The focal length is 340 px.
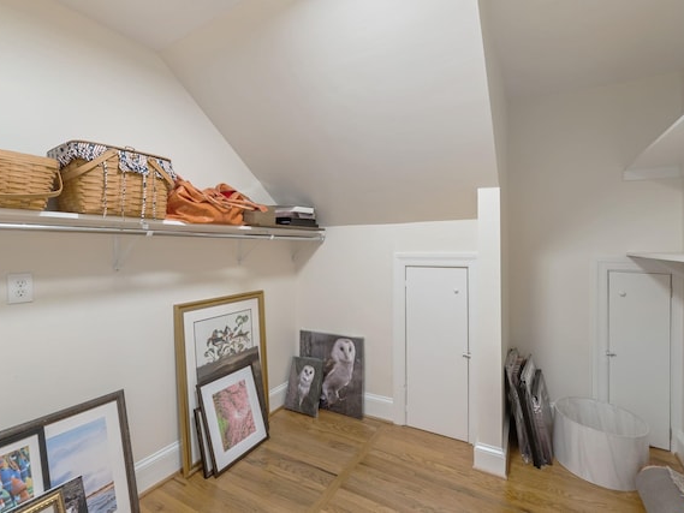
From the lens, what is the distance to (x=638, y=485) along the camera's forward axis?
1749mm

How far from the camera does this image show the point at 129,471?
5.53ft

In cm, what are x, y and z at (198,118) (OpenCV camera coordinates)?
(-92, -89, 222)

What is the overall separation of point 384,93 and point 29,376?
2.09m

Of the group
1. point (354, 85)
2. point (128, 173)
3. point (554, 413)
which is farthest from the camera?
point (554, 413)

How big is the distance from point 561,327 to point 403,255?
1278mm

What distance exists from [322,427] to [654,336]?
91.7 inches

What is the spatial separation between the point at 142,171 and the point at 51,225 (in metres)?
0.40

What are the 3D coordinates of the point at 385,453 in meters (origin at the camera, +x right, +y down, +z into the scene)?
(0.28, 1.26, 2.20)

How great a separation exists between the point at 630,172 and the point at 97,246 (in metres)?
3.20

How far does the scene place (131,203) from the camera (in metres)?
1.51

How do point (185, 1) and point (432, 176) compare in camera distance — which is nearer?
point (185, 1)

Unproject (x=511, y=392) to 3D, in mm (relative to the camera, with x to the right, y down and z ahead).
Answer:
(1060, 849, 2133)

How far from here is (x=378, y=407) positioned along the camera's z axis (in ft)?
8.69

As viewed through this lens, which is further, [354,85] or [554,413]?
[554,413]

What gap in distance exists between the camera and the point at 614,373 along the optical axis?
2.34 m

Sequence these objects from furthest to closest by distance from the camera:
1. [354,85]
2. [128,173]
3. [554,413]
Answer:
[554,413] → [354,85] → [128,173]

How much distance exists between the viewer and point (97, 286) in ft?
5.60

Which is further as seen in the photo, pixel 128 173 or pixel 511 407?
pixel 511 407

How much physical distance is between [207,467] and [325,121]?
2.12 metres

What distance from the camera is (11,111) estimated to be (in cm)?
145

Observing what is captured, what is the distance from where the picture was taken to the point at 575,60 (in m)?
2.06

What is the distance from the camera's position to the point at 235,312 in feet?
7.77
